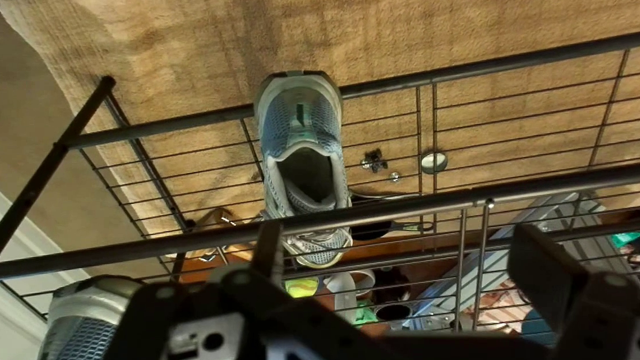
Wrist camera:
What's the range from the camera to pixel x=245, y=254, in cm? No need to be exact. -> around 76 cm
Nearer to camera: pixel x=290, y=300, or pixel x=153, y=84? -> pixel x=290, y=300
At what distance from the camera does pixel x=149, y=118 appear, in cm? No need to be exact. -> around 61 cm
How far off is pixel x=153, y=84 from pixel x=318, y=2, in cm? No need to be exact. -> around 25 cm
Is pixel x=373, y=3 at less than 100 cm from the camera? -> yes
